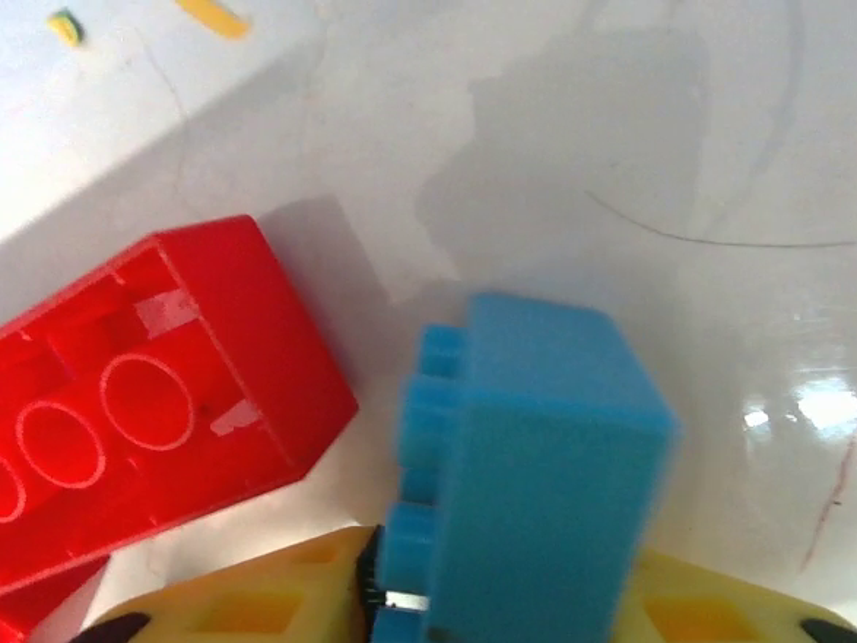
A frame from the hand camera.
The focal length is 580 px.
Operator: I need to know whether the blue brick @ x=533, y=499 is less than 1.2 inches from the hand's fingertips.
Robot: No.
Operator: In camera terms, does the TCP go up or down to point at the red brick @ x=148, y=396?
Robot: Up.
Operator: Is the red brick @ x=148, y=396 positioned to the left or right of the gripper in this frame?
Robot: Left.
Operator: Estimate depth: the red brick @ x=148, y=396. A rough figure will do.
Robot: Around 3 inches.
